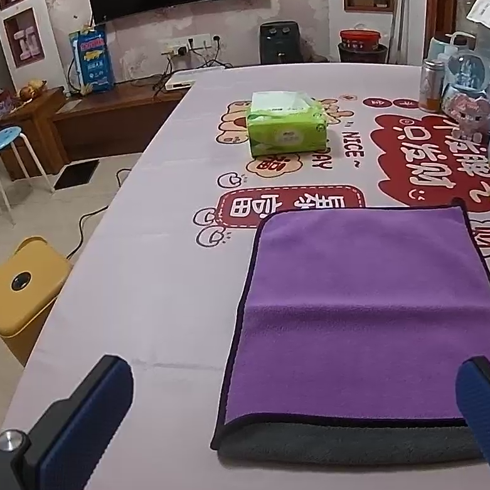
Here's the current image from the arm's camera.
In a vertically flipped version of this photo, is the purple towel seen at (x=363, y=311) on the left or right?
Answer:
right
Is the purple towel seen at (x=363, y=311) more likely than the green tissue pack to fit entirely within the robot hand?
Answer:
no
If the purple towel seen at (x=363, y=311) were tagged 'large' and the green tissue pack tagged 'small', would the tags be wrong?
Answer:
no
